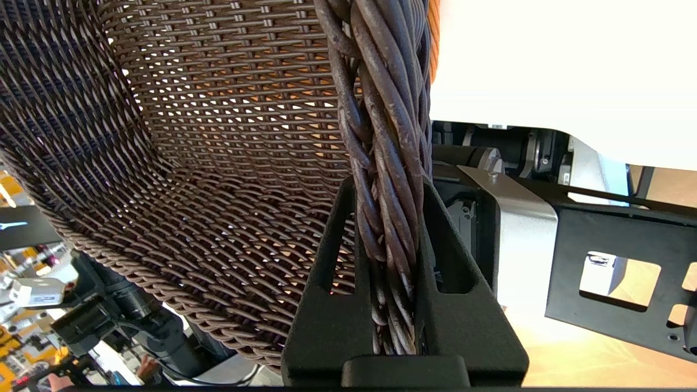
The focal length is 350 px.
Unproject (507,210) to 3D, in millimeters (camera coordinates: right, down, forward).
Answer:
(156, 13, 345)

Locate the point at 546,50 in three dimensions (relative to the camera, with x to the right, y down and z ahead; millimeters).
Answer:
(166, -123, 293)

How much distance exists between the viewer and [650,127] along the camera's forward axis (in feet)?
0.89

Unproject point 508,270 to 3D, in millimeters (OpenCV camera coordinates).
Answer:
(166, 77, 367)

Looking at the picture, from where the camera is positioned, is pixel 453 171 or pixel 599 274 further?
pixel 453 171

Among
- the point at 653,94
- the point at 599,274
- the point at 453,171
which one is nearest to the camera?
the point at 653,94

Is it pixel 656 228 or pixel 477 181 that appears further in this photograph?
pixel 477 181

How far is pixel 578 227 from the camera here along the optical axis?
0.32 m

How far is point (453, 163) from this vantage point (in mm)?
437

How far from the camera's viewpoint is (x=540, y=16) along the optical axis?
289mm

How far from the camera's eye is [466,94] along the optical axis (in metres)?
0.34

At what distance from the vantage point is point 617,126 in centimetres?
28.4

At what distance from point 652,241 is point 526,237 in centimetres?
9.6

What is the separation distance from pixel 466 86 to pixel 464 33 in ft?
0.16

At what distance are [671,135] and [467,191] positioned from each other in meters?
0.17

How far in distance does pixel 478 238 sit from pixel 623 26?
0.22 m

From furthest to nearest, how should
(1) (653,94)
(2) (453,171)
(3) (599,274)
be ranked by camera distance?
(2) (453,171) > (3) (599,274) > (1) (653,94)

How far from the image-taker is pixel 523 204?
0.34 meters

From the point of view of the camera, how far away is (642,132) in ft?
0.90

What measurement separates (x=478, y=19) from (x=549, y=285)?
264mm

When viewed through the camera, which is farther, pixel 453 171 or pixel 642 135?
pixel 453 171

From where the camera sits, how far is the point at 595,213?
313 mm

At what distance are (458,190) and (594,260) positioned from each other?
14.0 centimetres
